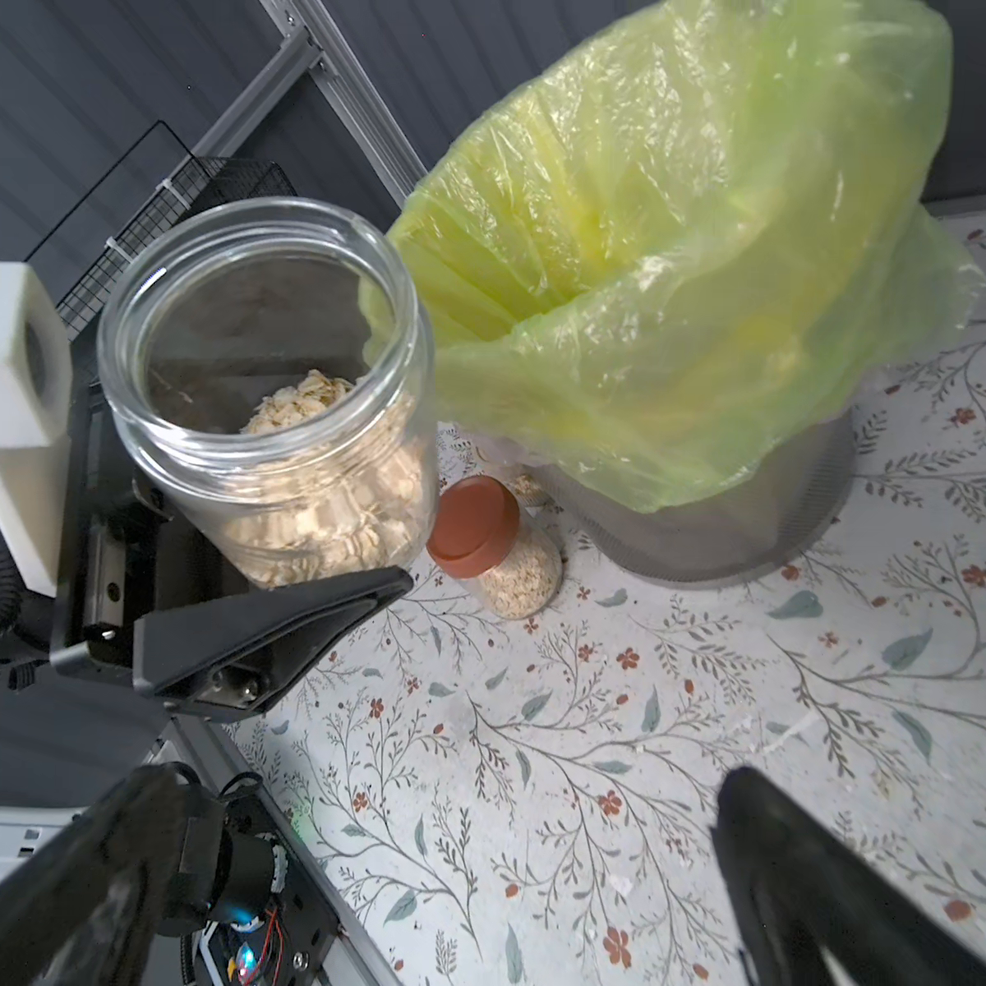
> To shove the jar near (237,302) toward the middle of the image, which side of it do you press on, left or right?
left
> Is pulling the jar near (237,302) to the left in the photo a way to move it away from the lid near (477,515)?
yes
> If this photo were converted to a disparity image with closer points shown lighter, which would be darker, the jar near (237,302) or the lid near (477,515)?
the lid
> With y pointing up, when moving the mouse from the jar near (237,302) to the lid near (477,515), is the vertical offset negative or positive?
negative
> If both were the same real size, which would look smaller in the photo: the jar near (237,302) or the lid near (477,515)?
the lid
